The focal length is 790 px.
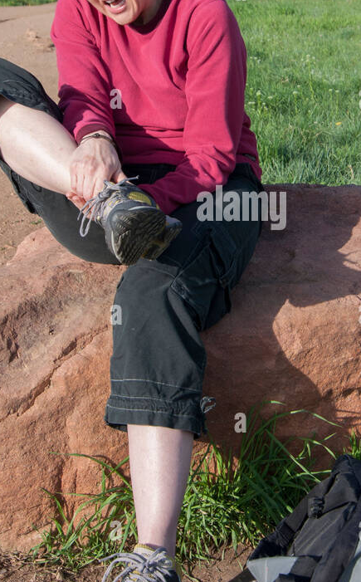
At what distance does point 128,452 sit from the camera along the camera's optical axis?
2.71 metres

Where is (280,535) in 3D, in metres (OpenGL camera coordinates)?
(0.29, -0.70, -2.31)

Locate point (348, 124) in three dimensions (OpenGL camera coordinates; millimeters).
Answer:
(1327, 1315, -6145)

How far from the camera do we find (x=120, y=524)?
8.97 ft

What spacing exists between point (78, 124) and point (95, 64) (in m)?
0.36

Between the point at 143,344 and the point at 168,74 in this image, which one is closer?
the point at 143,344

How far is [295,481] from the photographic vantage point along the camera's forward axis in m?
2.88

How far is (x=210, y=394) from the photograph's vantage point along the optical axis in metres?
2.78

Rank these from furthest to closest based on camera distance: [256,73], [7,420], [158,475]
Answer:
[256,73] → [7,420] → [158,475]

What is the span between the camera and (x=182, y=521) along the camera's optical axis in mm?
2697

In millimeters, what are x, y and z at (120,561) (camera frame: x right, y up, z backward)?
(-164, -755, -2284)

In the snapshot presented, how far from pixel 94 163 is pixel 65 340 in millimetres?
602

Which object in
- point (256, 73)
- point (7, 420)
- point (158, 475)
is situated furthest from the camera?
point (256, 73)

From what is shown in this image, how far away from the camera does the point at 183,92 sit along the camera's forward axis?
3005 mm

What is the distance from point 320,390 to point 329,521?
719 mm

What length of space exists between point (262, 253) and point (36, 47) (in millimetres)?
8231

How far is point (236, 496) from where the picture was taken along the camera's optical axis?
2.76 metres

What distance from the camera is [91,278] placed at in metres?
2.93

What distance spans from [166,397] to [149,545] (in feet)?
1.33

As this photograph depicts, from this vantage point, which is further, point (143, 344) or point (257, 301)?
point (257, 301)

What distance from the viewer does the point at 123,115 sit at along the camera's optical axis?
3.10 meters

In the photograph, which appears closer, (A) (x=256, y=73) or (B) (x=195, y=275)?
(B) (x=195, y=275)

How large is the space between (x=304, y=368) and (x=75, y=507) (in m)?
0.91
